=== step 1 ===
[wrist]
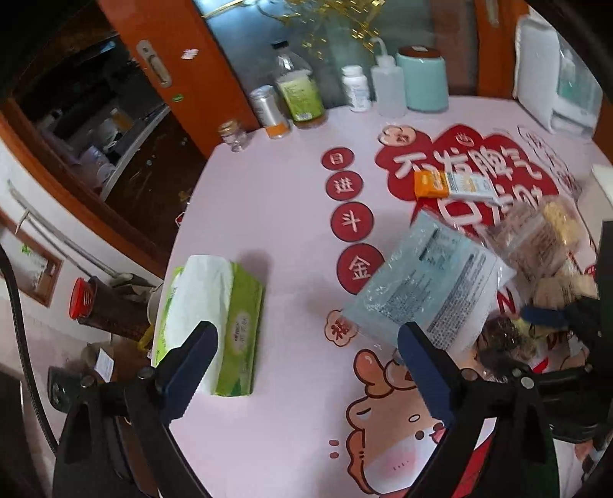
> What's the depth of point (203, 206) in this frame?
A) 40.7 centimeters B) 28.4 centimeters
A) 40.7 centimeters
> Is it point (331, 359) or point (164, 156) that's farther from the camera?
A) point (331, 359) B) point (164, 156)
B) point (164, 156)
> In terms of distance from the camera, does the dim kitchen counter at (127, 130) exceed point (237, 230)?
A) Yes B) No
A) Yes
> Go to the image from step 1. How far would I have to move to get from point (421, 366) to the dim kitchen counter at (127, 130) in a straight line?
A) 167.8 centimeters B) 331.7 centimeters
A) 167.8 centimeters
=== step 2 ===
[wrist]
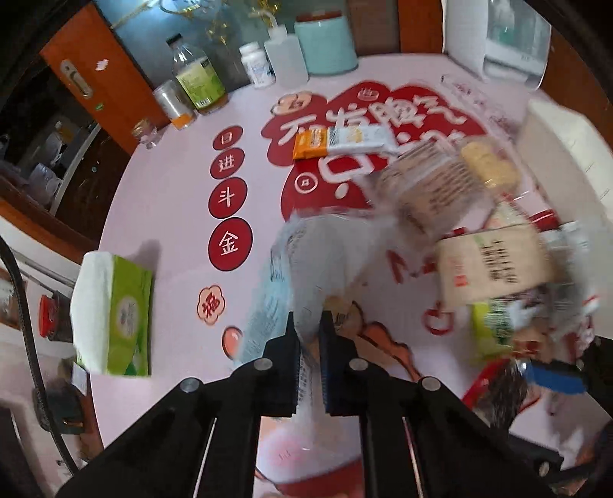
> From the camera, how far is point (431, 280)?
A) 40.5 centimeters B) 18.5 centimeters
B) 18.5 centimeters
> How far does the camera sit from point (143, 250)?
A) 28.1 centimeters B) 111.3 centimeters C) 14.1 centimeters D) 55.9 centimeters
A) 28.1 centimeters
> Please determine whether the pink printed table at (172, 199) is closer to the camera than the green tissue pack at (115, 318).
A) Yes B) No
B) No
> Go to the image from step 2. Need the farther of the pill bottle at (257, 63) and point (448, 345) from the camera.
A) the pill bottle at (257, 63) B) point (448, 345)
A) the pill bottle at (257, 63)
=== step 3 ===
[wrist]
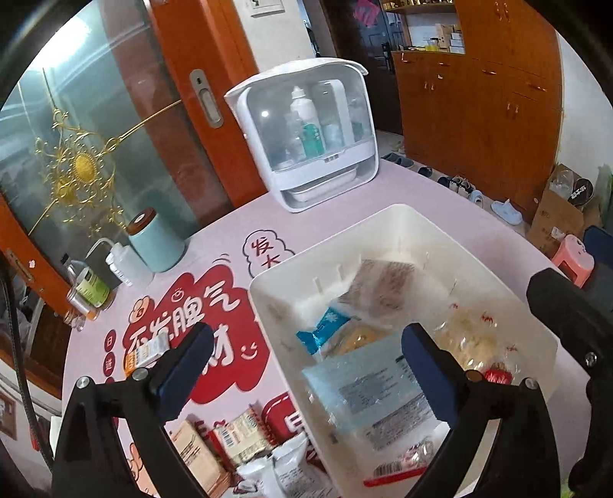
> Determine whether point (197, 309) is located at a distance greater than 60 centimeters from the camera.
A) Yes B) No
B) No
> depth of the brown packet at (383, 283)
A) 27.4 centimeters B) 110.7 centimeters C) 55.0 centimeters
A) 27.4 centimeters
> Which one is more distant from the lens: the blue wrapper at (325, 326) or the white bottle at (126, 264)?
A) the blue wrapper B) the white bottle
B) the white bottle
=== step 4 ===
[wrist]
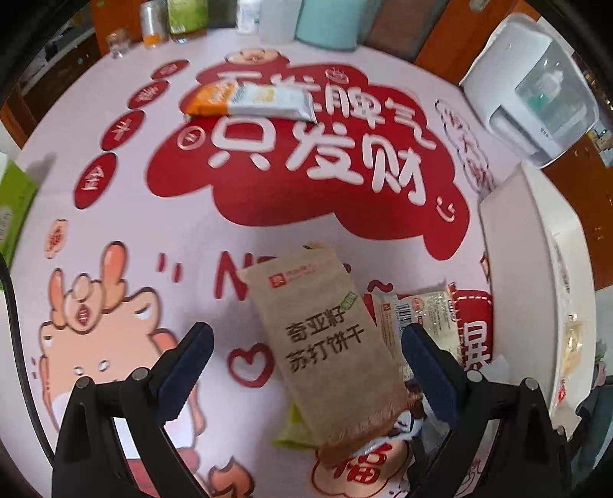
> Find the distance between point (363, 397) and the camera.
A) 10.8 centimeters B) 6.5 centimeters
A) 10.8 centimeters
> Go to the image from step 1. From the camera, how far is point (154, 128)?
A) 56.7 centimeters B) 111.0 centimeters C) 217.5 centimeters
B) 111.0 centimeters
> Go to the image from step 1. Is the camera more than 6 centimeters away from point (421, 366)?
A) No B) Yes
B) Yes
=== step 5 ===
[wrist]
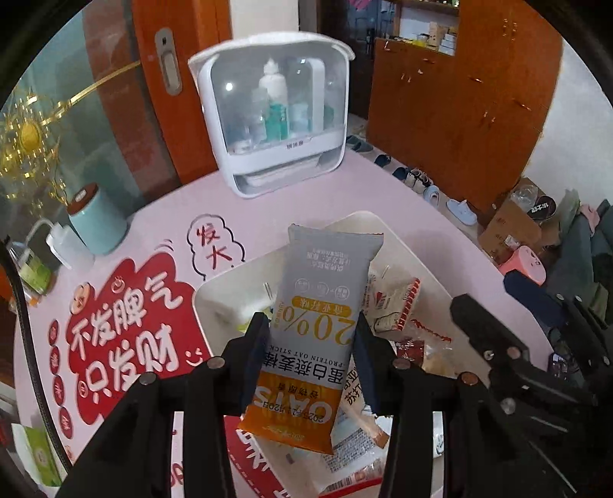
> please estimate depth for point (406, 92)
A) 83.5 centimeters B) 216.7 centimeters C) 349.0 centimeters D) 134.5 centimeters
D) 134.5 centimeters
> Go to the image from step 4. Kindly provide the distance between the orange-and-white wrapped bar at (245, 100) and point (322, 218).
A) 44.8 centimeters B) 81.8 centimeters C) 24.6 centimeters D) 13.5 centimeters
D) 13.5 centimeters
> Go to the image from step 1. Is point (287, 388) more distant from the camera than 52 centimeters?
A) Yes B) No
B) No
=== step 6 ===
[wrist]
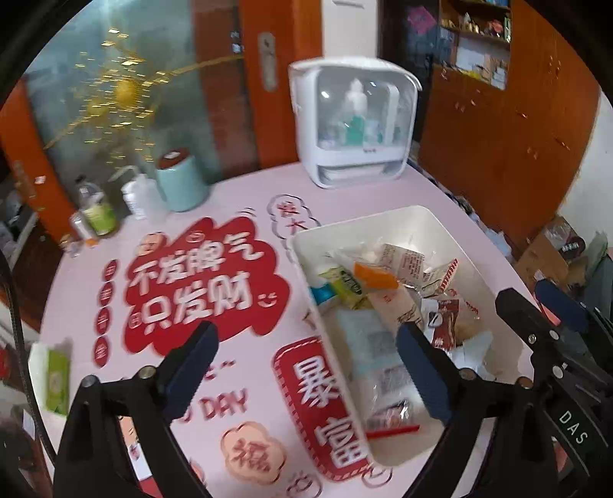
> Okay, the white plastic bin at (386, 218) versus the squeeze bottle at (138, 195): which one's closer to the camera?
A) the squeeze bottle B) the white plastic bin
B) the white plastic bin
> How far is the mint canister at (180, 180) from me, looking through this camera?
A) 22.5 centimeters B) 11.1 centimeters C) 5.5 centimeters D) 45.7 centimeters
D) 45.7 centimeters
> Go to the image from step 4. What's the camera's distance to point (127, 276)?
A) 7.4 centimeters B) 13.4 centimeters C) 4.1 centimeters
B) 13.4 centimeters
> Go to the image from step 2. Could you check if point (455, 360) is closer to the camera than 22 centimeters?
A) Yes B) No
A) Yes
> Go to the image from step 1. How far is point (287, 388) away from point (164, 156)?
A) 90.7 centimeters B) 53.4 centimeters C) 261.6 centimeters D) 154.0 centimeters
D) 154.0 centimeters
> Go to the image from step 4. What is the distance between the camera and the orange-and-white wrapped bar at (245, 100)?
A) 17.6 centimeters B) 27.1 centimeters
A) 17.6 centimeters
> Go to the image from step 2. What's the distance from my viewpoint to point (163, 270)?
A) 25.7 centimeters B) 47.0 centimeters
A) 25.7 centimeters
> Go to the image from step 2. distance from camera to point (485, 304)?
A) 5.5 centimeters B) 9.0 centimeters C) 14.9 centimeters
C) 14.9 centimeters
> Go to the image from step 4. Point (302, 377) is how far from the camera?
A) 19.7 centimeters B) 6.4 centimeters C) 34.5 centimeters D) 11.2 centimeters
D) 11.2 centimeters
